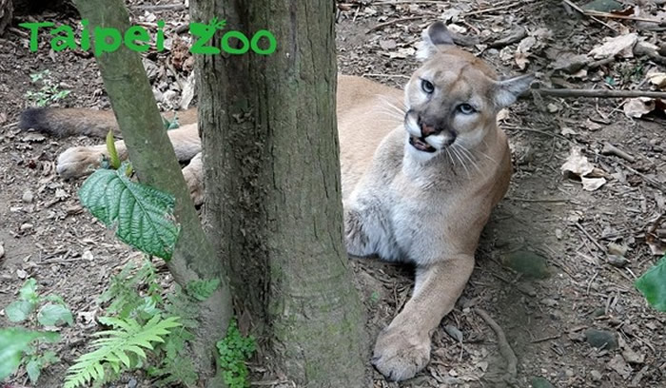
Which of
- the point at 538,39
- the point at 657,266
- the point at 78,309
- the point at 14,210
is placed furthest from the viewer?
the point at 538,39

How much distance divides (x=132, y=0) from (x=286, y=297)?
127 inches

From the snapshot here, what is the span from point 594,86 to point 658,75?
0.36 m

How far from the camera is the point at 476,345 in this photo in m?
3.26

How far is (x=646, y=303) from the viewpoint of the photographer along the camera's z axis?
349 centimetres

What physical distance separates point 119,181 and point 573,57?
3.31 metres

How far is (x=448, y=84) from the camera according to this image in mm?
3395

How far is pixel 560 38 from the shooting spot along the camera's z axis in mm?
4547

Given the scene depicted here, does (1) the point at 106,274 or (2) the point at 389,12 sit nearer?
(1) the point at 106,274

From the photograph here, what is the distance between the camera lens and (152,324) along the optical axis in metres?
2.58

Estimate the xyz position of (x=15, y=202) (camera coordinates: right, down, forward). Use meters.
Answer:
(-1.44, 0.04, 3.75)

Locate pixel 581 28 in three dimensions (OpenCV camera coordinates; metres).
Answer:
(1.55, -1.03, 5.14)

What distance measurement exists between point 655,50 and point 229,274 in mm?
3299

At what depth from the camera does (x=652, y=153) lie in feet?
14.2

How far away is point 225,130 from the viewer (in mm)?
2547

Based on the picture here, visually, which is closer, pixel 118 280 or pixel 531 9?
pixel 118 280

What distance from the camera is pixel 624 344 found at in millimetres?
3277

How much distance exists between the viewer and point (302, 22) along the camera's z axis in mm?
2217

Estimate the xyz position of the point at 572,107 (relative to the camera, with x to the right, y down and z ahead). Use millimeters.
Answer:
(1334, -480, 4617)

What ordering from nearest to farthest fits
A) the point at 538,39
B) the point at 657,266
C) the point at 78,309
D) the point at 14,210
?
the point at 657,266
the point at 78,309
the point at 14,210
the point at 538,39

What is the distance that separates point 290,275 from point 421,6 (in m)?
3.32

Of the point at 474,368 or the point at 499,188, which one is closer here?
the point at 474,368

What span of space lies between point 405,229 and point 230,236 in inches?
42.4
